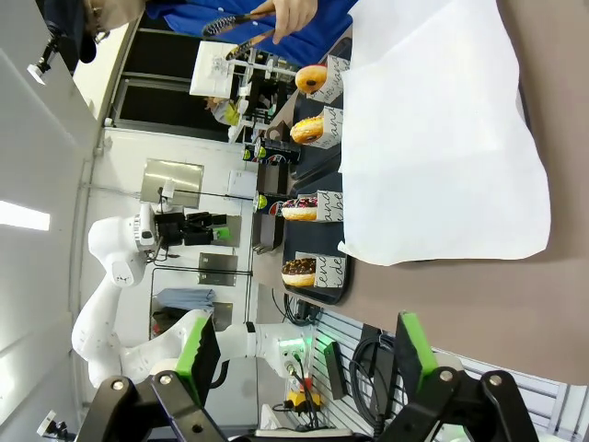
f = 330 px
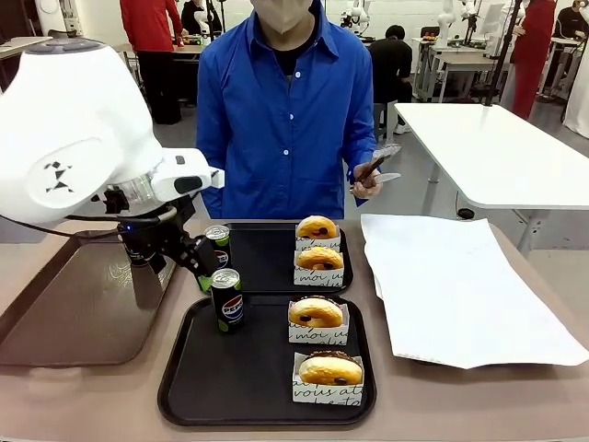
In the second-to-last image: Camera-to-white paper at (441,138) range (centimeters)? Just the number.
32
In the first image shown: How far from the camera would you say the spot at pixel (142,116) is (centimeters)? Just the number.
389
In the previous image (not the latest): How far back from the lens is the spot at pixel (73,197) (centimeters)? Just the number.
314
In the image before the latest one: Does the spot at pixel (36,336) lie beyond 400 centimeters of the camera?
no
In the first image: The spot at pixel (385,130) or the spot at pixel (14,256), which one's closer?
spot at pixel (385,130)
